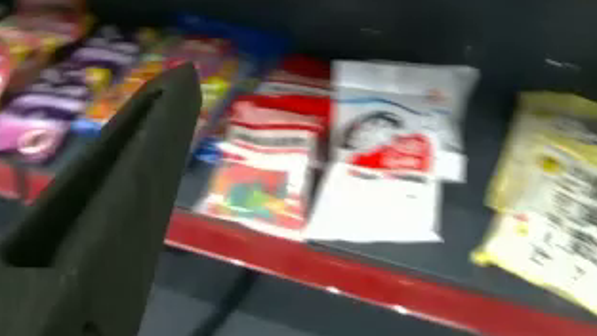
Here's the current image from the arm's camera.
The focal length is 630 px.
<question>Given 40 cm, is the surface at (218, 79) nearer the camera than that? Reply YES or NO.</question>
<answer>NO</answer>
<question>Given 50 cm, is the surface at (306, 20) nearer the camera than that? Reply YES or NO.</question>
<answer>NO</answer>
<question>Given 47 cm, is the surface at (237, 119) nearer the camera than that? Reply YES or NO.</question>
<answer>NO</answer>
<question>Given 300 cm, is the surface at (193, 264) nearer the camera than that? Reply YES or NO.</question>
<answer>YES</answer>
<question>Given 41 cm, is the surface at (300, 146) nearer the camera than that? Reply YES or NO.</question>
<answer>NO</answer>
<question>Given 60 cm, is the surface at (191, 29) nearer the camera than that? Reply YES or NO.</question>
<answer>NO</answer>
